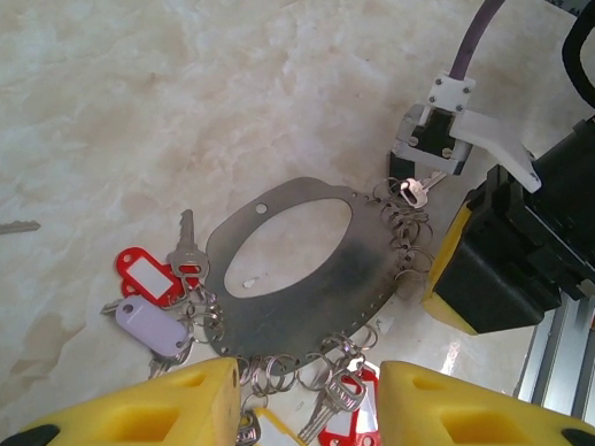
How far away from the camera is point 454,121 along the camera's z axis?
0.225 meters

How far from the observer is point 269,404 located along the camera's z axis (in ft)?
0.916

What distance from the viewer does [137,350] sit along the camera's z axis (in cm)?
28.0

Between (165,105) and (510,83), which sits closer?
(165,105)

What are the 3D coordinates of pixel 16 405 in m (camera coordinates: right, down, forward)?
(-0.159, 0.103, 0.257)

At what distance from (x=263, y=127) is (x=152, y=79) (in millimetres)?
101

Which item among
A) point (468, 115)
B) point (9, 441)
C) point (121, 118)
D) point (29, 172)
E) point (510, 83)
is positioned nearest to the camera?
point (9, 441)

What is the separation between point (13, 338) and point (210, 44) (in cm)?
27.9

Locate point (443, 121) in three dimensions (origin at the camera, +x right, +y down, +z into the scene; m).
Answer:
(0.075, -0.052, 0.228)

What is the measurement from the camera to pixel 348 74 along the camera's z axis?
1.362 ft

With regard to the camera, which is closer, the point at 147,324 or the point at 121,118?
the point at 147,324

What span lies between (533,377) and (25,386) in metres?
0.328

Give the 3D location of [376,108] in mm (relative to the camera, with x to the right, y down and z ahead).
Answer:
(71, -102, 401)

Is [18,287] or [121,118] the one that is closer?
[18,287]

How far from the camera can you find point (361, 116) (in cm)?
39.4

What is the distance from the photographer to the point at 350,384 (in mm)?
291

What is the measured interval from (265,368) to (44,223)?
6.98 inches

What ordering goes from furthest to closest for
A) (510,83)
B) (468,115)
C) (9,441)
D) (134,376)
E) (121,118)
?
(510,83)
(121,118)
(134,376)
(468,115)
(9,441)

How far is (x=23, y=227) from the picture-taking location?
0.992 ft

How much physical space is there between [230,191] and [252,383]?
13.8 centimetres

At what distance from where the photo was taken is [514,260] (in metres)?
0.230

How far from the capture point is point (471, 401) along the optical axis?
2.86 inches

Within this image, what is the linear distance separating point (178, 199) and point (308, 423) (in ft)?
0.578
